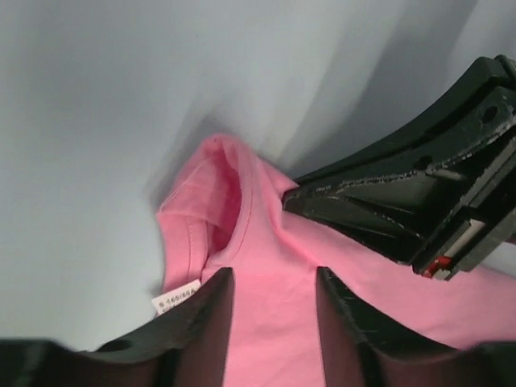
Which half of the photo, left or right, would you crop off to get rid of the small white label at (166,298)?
left
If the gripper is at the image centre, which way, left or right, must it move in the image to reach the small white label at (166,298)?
left
